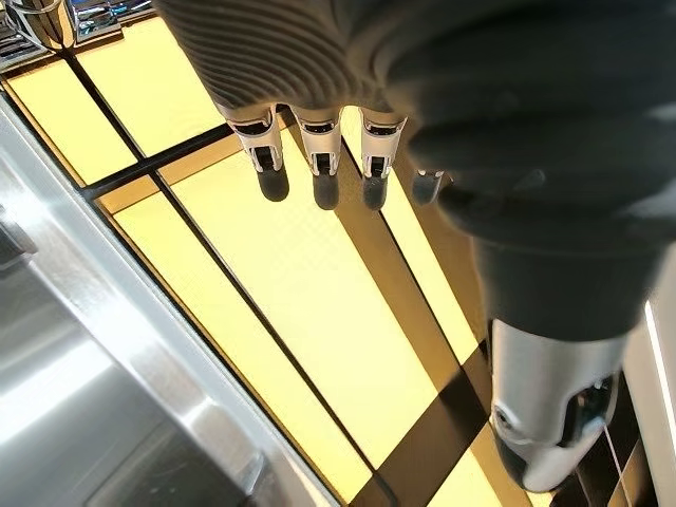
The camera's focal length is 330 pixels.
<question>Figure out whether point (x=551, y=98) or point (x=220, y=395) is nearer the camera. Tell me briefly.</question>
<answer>Point (x=551, y=98).</answer>
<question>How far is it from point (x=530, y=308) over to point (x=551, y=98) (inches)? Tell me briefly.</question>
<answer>I get 1.5 inches.</answer>
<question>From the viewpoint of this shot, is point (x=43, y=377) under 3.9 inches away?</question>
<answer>no</answer>
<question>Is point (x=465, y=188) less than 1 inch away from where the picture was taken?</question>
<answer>no</answer>
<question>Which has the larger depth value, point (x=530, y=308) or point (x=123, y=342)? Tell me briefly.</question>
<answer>Point (x=123, y=342) is further away.</answer>
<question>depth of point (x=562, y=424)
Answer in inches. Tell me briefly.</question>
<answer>Somewhere near 3.0 inches.</answer>
